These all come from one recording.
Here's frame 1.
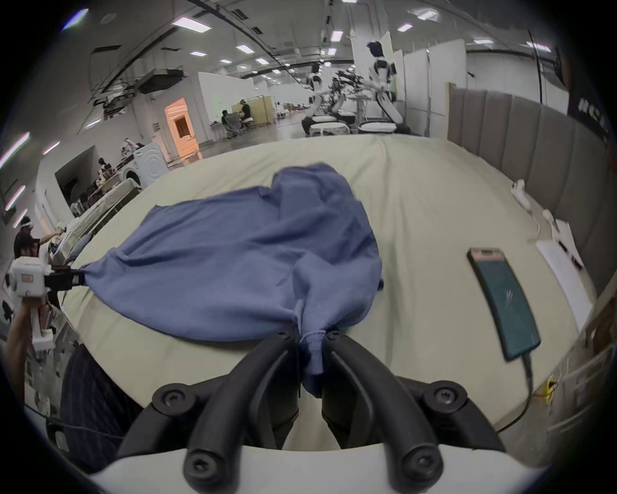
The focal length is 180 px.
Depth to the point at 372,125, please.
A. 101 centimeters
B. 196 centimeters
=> B
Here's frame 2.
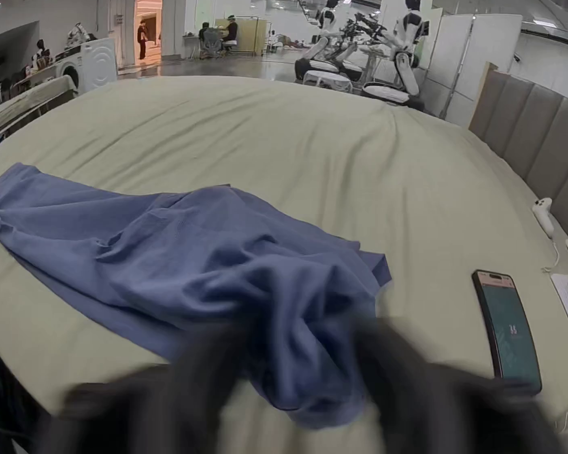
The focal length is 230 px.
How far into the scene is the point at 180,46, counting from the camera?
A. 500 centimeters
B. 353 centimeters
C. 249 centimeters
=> A
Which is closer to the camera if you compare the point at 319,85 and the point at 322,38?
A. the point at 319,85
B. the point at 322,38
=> A
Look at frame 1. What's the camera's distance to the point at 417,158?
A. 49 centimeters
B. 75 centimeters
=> A
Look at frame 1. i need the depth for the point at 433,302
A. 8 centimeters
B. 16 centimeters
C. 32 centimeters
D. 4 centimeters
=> B
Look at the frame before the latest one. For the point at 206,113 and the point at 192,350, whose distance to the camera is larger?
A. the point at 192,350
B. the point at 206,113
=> B
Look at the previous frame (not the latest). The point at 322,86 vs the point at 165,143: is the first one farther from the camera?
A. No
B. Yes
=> A
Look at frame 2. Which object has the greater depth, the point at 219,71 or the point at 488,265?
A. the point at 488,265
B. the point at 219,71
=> B
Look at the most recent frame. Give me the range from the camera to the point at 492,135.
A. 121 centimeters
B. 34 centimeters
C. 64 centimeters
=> C
